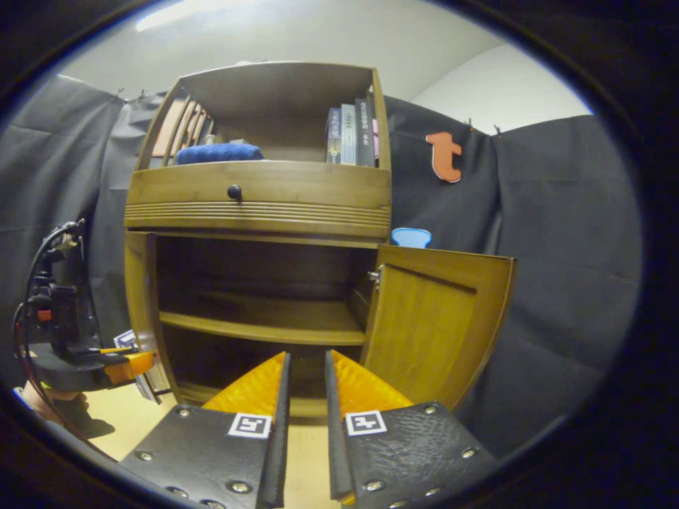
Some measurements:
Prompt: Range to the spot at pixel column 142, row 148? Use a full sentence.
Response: The distance between the lens and the spot at pixel column 142, row 148 is 0.332 m.

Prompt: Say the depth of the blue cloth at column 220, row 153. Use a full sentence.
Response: The camera sees the blue cloth at column 220, row 153 at a depth of 0.366 m.

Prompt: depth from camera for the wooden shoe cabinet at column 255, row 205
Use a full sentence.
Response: Seen from the camera, the wooden shoe cabinet at column 255, row 205 lies at a depth of 0.358 m.

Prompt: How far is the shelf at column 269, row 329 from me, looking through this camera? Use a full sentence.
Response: From the look of it, the shelf at column 269, row 329 is 0.434 m from the camera.

